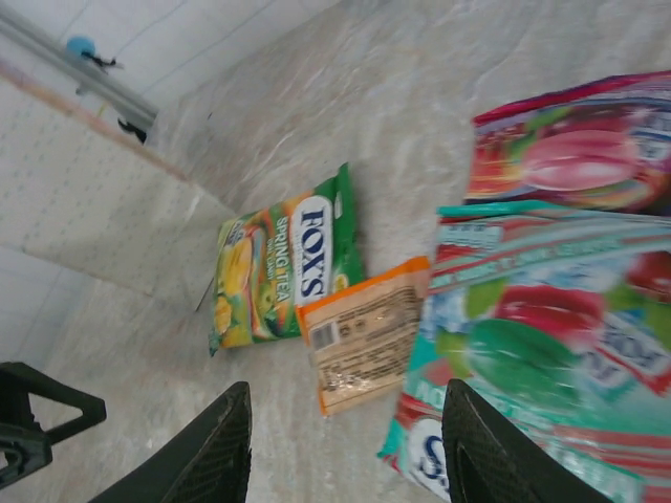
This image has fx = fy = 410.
In this image, the depth of point (177, 145) is roughly sixty-eight centimetres.
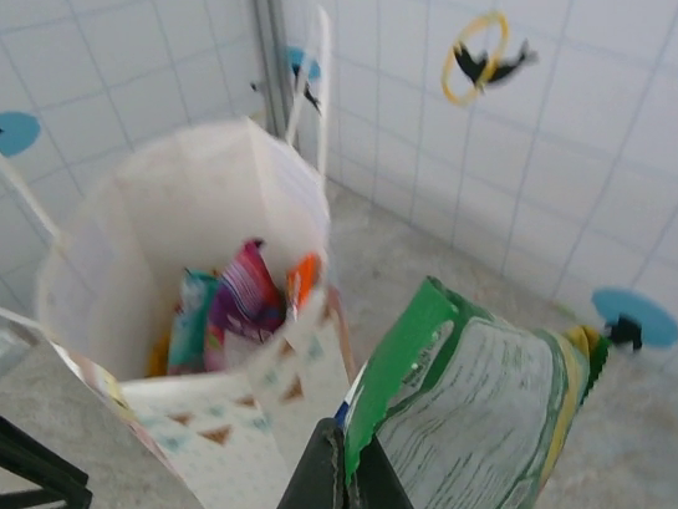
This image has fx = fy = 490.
In this image, the depth of point (92, 92) is roughly fifty-nine centimetres.
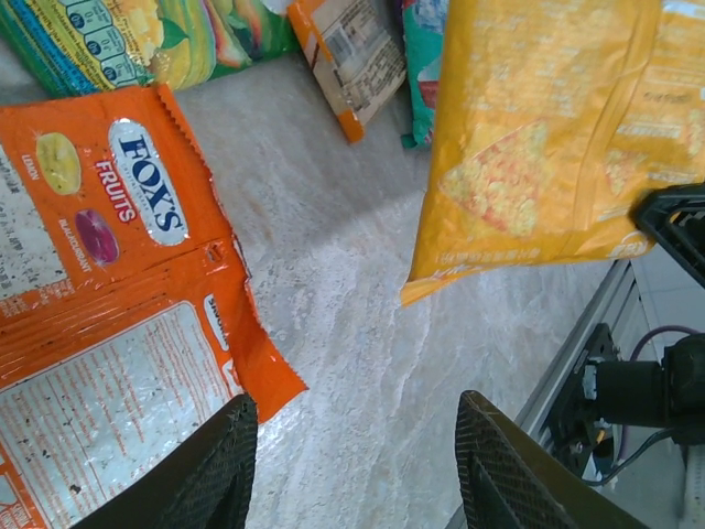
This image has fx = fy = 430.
In this image, the depth of point (351, 471) is roughly twenty-two centimetres.
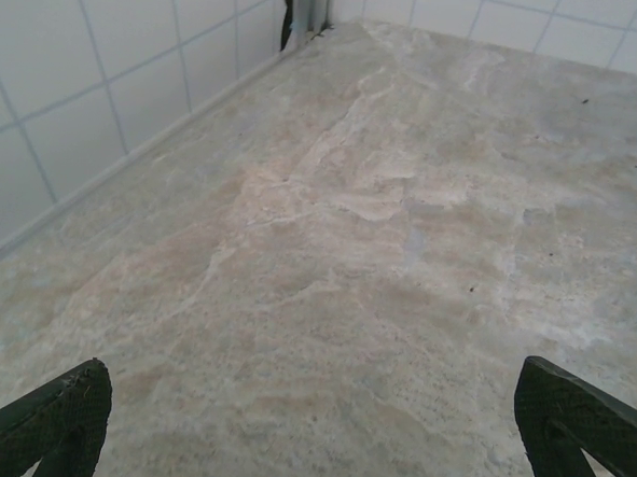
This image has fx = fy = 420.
In this image, the depth of point (47, 251) is roughly twenty-one centimetres.
